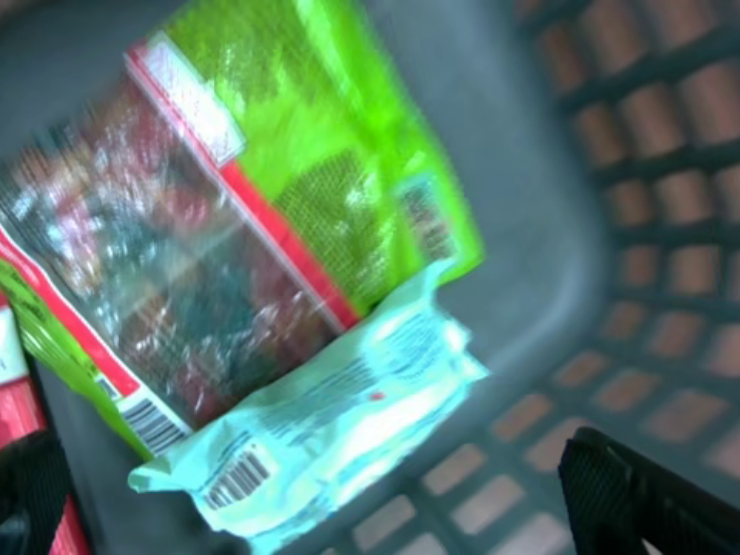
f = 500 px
Please estimate how far the green foil packet at [285, 201] lies ahead of the gripper tips along its pointing axis.
Answer: 11.4 cm
To get my fingers lined up with the green foil packet at [285, 201], which way and how far do I move sideways?
Answer: left: 1.1 cm
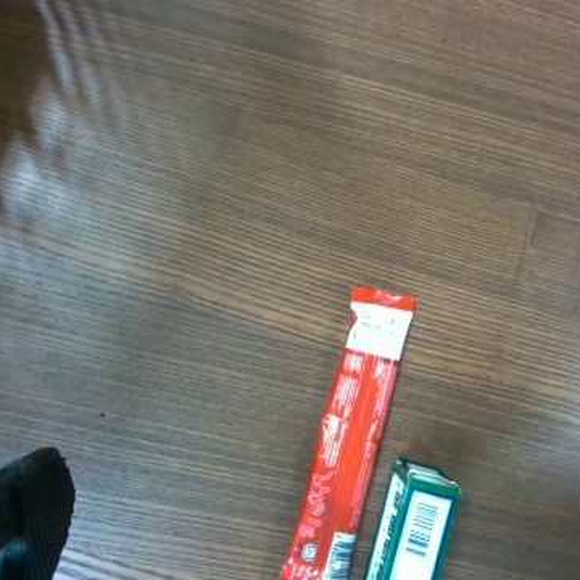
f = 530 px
Please estimate how far the red stick packet at [360, 422] lies ahead of the gripper tips along its pointing axis.
Answer: 12.3 cm
To get my fingers lined up with the green box at [414, 524], which way and how far do I move sideways?
Answer: right: 3.6 cm
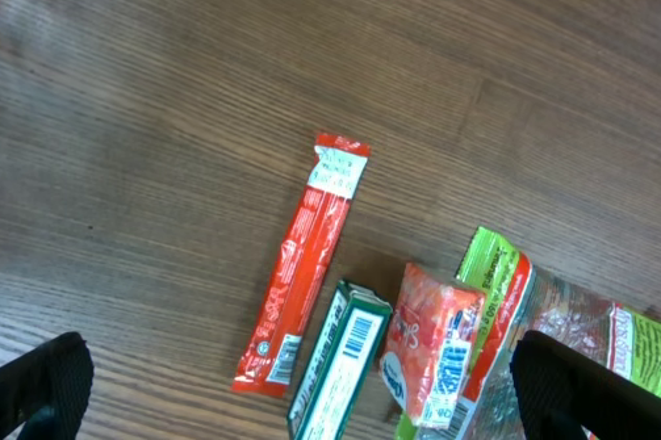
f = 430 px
Please estimate how far the green box at [337, 360] lies ahead of the gripper tips along its pointing axis.
Answer: 9.4 cm
To get my fingers lined up with the green box at [337, 360], which way and how far do I move sideways?
Answer: right: 1.7 cm
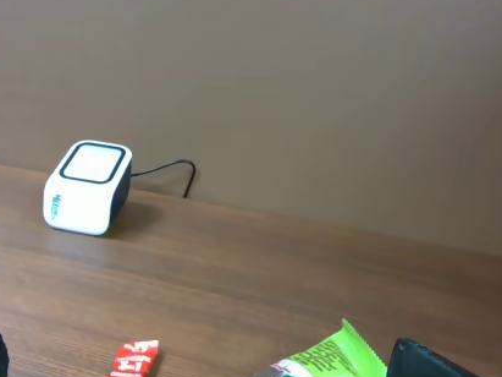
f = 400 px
Please estimate how far the green packet at [348, 362] lies ahead of the gripper tips along its pointing axis.
Answer: 14.8 cm
To get my fingers lined up with the green packet at [348, 362], which way and how far do I move sideways?
Answer: right: 11.1 cm
